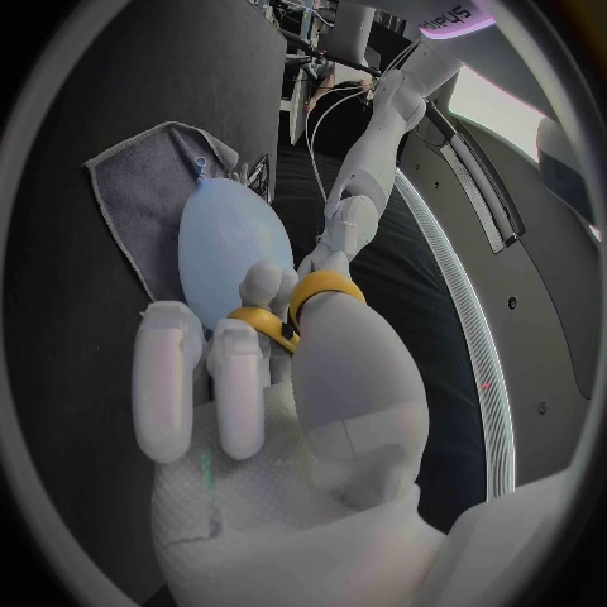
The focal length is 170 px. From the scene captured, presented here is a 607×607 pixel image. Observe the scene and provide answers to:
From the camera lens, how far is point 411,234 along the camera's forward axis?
1.54 metres

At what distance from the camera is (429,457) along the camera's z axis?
23.76 inches

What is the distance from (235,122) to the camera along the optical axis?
0.27m

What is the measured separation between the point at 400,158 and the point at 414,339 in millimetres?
2507

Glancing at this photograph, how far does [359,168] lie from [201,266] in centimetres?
25.9

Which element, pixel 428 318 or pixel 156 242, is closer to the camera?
pixel 156 242

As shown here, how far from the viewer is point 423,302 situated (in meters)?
1.10

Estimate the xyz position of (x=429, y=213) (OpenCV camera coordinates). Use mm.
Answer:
(1489, -823, 1507)

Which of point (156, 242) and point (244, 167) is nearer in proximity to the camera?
point (156, 242)

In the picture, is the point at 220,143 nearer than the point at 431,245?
Yes

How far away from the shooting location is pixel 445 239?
127.8 centimetres

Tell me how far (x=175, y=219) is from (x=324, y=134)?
2.69m

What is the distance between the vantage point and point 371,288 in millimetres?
1058

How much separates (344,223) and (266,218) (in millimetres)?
107

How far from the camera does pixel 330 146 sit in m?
2.14

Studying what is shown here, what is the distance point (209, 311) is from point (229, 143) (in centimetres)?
28.9

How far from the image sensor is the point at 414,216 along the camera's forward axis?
1.78 m

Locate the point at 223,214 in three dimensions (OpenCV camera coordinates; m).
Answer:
(-0.082, -0.078, 0.166)

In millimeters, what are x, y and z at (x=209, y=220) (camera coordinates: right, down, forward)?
(-97, -72, 163)

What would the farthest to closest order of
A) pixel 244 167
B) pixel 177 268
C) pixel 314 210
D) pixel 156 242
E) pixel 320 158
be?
1. pixel 320 158
2. pixel 314 210
3. pixel 244 167
4. pixel 177 268
5. pixel 156 242

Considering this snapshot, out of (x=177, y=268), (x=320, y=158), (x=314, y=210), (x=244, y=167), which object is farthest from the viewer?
(x=320, y=158)

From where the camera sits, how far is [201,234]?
0.538ft

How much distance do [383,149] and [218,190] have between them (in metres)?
0.28
